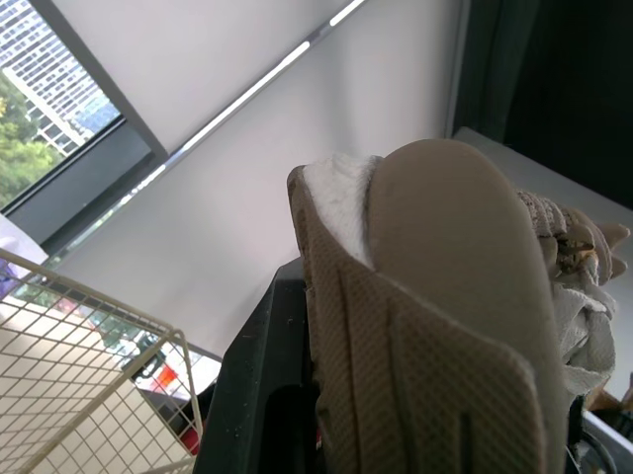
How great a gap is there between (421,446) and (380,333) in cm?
1.7

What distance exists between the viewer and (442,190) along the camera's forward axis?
67mm

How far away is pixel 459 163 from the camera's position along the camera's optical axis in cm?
7.1

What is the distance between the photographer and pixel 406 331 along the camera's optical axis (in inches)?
2.31

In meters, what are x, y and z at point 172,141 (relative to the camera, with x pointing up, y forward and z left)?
(0.251, 1.054, 0.398)

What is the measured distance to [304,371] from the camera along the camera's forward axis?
2.55 inches

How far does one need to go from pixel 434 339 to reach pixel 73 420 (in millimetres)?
528

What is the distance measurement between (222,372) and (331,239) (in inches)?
1.12

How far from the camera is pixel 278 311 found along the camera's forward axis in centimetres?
7.0

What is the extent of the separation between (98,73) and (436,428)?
997 millimetres

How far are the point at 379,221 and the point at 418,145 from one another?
0.019m

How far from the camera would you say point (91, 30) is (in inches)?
30.95

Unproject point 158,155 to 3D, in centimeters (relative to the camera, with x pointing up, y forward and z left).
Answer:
(21.1, 104.1, 43.1)

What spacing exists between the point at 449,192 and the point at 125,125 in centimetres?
118.8

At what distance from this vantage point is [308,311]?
66mm

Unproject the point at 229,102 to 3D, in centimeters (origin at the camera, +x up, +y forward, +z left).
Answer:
(38.3, 113.1, 26.0)

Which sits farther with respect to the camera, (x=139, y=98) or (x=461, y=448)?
(x=139, y=98)

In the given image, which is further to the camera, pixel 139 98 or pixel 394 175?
pixel 139 98

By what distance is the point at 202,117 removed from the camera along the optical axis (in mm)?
1084

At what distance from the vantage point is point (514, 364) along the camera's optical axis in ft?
0.177
